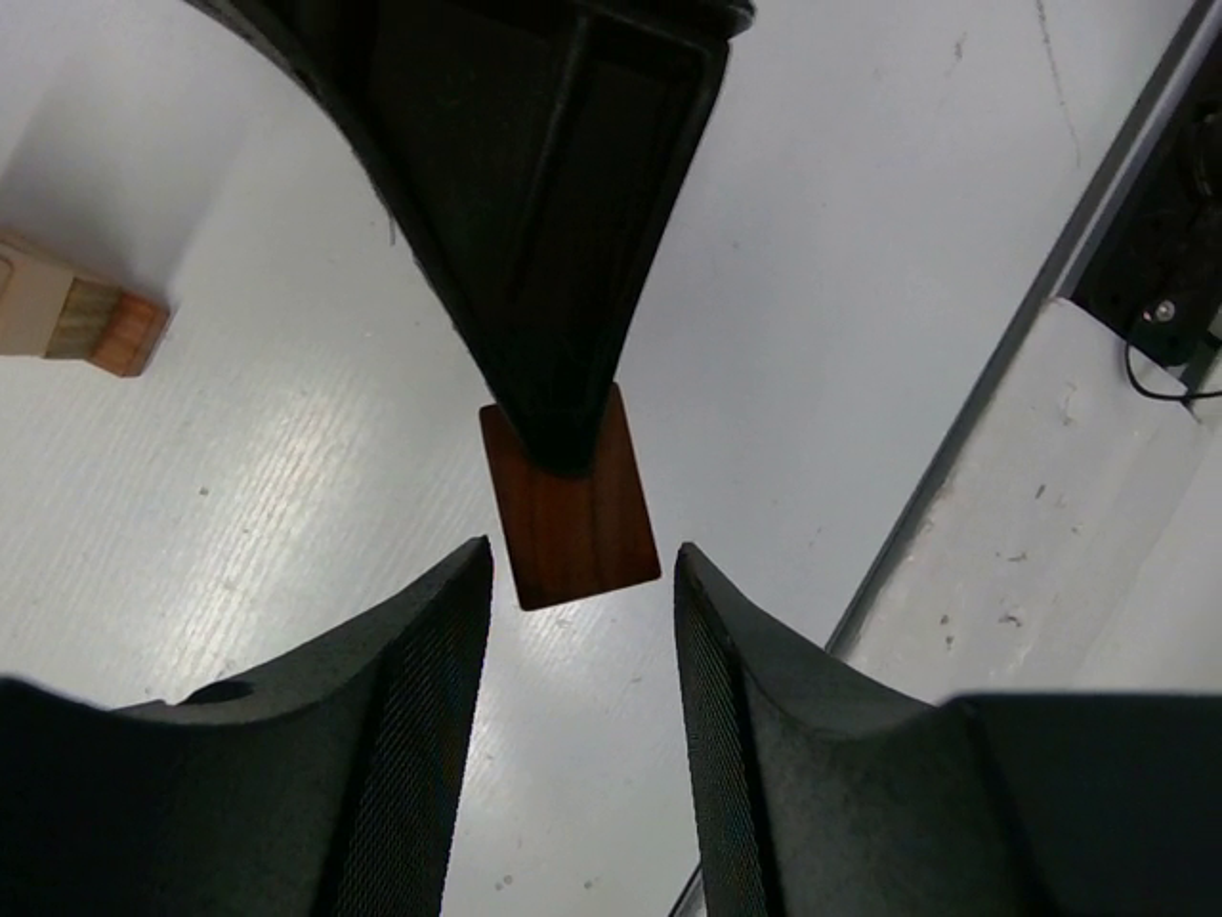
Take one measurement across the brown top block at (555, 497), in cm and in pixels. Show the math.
True size ≈ 2.9 cm
Edges: (501, 510), (639, 479)
Size in pixels = sqrt((639 - 501)^2 + (510 - 479)^2) = 141 px
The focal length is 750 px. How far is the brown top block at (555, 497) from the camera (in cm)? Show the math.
Depth = focal length * true size / size in pixels = 750 * 2.9 / 141 = 15.4 cm
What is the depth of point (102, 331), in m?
0.273
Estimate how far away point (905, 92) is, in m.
0.331
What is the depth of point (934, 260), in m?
0.345
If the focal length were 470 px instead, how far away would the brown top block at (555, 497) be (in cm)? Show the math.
Depth = focal length * true size / size in pixels = 470 * 2.9 / 141 = 9.7 cm
